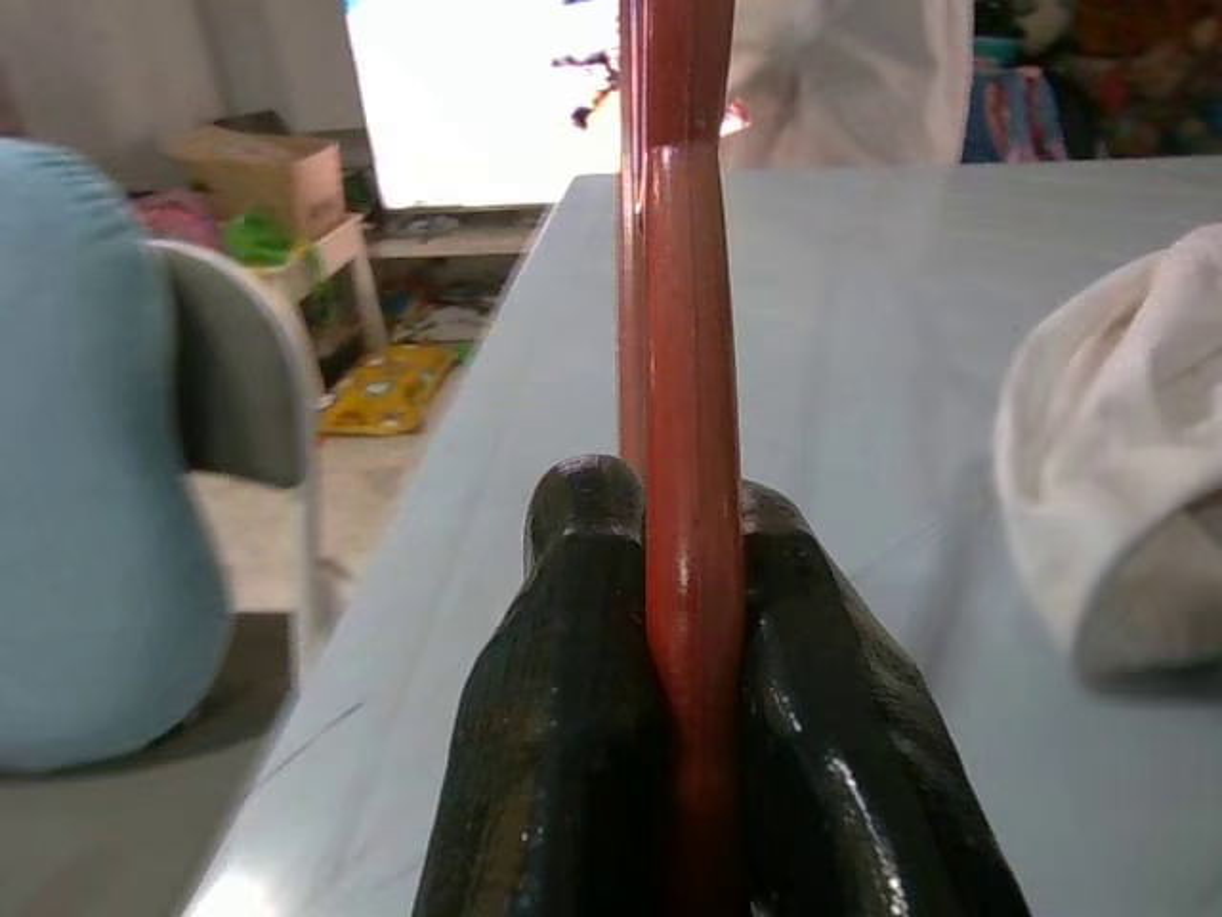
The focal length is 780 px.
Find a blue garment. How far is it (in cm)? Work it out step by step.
Pixel: (111, 587)
Edge pixels: (115, 191), (115, 755)
Size in the image = 755 - 191 = 564 px
Real size ~ 43.5 cm
Depth = focal length * real size / size in the image = 780 * 43.5 / 564 = 60.2 cm
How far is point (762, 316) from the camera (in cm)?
45.6
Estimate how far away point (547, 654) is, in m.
0.06
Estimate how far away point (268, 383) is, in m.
0.63
